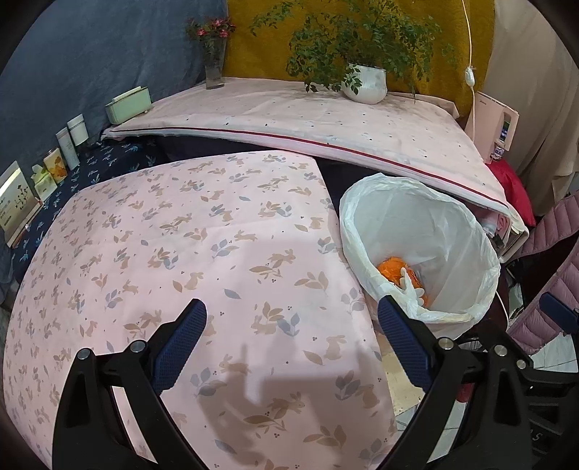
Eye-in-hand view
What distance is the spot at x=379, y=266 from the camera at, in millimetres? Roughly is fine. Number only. 444
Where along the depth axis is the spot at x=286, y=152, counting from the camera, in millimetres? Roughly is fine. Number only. 436
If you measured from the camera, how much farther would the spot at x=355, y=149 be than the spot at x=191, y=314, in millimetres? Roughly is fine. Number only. 292
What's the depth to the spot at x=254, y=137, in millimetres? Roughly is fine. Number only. 442
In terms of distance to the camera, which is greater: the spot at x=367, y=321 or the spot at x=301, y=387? spot at x=367, y=321
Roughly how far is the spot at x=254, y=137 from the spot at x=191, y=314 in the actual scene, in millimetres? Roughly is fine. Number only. 428
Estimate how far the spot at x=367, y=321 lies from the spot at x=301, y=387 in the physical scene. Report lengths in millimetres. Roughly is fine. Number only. 90
